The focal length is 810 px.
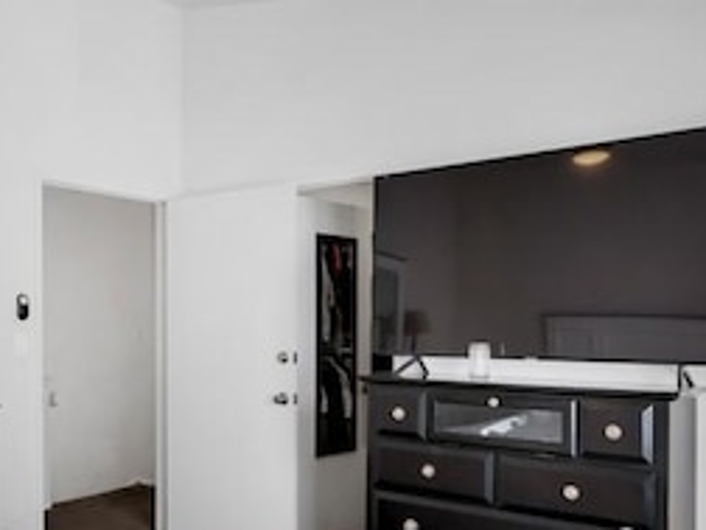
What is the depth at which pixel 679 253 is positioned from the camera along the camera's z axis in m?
3.16

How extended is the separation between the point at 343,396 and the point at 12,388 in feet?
6.38

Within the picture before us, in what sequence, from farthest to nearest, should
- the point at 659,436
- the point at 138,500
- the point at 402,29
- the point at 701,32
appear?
the point at 138,500 > the point at 402,29 > the point at 701,32 > the point at 659,436

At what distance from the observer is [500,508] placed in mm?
3079

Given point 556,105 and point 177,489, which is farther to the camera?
point 177,489

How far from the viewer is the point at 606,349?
10.7 feet

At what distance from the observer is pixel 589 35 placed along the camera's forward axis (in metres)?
3.64

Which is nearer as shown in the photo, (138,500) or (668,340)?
(668,340)

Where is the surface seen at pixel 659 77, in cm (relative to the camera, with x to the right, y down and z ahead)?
(112, -69, 348)

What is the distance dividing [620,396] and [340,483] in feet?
7.41

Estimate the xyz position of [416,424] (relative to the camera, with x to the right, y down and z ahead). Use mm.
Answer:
(227, 646, 3279)

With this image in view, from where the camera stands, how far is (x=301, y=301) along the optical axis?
168 inches

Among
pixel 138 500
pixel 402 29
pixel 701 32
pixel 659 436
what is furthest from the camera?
pixel 138 500

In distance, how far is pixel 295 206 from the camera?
4.25 m

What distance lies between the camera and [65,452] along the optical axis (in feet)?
17.7

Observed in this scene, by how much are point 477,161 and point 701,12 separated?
92 cm

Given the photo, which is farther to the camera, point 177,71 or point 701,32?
point 177,71

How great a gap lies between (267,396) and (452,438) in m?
1.28

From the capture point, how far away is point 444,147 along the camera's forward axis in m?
3.95

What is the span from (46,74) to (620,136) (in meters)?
2.59

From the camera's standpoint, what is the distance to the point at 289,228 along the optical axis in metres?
4.25

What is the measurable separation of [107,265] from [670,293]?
3943mm

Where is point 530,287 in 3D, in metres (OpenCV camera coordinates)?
(0.67, 0.11, 3.43)
